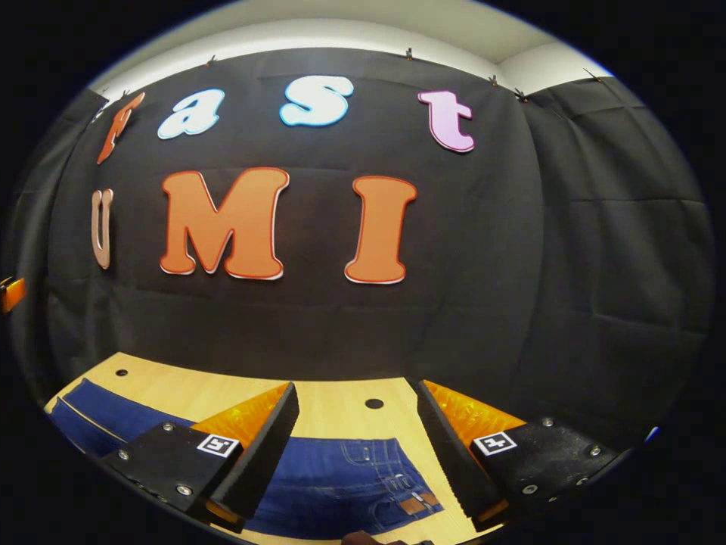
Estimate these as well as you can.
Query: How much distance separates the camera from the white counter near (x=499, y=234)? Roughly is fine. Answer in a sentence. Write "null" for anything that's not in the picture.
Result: null
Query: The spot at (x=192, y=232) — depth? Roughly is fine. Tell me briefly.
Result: Roughly 19 inches from the viewpoint.
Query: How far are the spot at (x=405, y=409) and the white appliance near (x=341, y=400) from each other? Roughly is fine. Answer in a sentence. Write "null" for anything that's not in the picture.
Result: null
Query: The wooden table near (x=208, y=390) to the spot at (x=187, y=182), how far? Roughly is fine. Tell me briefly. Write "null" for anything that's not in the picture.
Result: 26 inches or so.
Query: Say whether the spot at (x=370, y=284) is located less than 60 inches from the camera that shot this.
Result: Yes.
